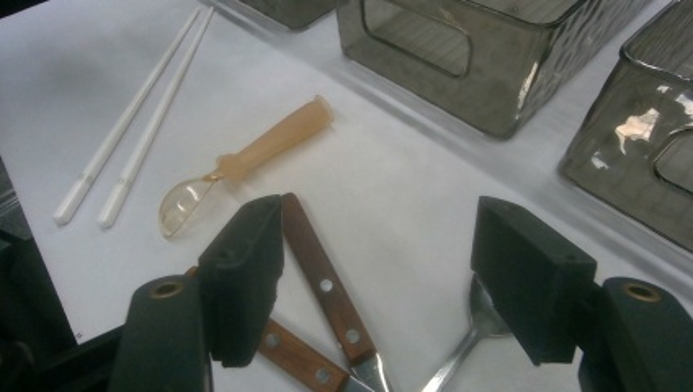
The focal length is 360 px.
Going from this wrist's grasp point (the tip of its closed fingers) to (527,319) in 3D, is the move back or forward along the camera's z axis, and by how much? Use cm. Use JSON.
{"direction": "back", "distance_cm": 3.5}

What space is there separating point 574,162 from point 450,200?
0.067 metres

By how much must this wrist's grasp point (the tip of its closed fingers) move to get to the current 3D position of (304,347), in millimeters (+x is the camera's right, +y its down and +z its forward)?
(-27, 59, 42)

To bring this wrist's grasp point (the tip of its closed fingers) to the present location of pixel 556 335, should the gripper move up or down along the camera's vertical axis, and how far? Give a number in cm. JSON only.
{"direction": "down", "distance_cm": 2.2}

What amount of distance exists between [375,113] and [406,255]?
0.107 meters

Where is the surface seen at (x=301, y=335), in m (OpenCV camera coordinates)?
(-0.021, 0.066, 0.168)

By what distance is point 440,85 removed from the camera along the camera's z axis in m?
0.224

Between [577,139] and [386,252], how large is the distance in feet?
0.372

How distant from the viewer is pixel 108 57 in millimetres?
319

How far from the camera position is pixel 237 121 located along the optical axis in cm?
25.6

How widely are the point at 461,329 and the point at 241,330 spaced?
12.3 cm

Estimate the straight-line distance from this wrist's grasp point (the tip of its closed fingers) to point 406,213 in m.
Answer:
0.090

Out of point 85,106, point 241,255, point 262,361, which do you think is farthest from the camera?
point 85,106

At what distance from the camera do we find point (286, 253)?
0.630 feet

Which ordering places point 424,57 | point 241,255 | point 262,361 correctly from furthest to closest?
point 424,57 → point 262,361 → point 241,255

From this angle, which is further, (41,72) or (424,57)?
(41,72)

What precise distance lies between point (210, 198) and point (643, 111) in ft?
0.729

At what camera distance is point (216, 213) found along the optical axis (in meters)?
0.212

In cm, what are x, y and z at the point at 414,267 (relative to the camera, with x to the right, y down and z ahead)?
(3.5, 3.6, 18.1)

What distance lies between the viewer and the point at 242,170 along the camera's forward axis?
0.706 ft

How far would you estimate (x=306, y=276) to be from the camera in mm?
176

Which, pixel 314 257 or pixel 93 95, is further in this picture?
pixel 93 95

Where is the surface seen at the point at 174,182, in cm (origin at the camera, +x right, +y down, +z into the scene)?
(-11.2, -0.9, 23.0)

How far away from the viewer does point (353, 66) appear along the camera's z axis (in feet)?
0.911

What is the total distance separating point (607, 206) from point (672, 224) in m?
0.028

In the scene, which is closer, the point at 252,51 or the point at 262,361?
the point at 262,361

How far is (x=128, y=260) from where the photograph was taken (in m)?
0.201
